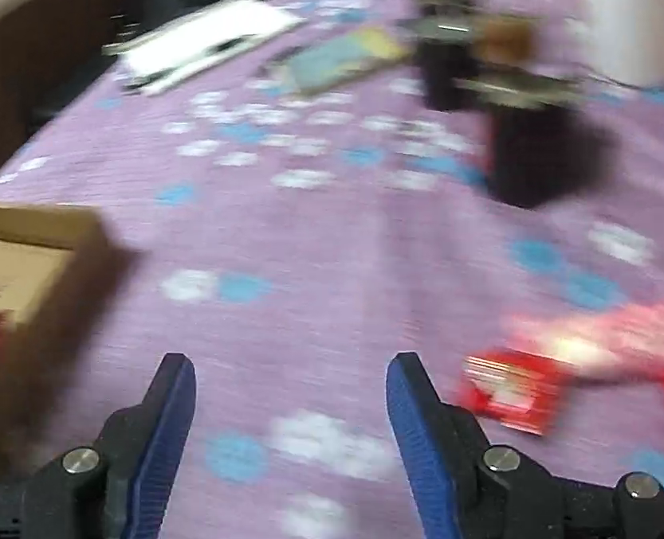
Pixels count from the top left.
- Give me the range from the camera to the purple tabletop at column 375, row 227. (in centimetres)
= 25.4
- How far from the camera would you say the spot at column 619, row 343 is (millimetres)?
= 164
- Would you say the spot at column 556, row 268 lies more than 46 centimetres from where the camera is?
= no
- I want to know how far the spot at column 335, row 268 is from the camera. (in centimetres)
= 24.2
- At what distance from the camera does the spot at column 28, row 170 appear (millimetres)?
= 399
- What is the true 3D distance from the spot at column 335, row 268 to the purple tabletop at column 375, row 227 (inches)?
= 1.3
